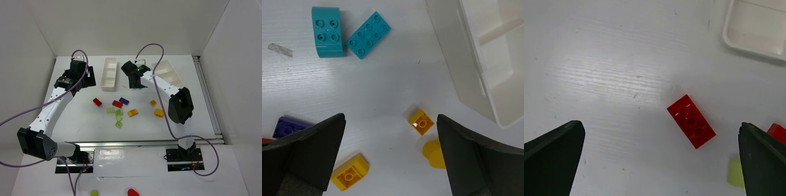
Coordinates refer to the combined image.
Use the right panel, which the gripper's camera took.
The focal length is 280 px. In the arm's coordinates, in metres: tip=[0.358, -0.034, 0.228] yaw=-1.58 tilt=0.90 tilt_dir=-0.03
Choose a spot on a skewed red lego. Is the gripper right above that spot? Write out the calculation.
Skewed red lego: pixel (689, 121)
Spot straight below the gripper: (660, 112)
Error right in the image ≈ 0.037 m
Error up in the image ≈ -0.010 m
Image right, in the arm's axes = (cos(yaw), sin(yaw)) = (cos(-1.58), sin(-1.58)) = (-0.009, -1.000)
Image up, in the arm's axes = (-sin(yaw), cos(yaw)) = (1.000, -0.009)
Move = error right × image right + error up × image up = 0.037 × (-0.009, -1.000) + (-0.010) × (1.000, -0.009) = (-0.010, -0.037) m
New position = tip + move = (0.358, -0.034) + (-0.010, -0.037) = (0.348, -0.071) m
Distance to move = √((-0.010)² + (-0.037)²) = 0.038 m
Lined up (within 0.02 m)? 0.038 ≥ 0.02, so no
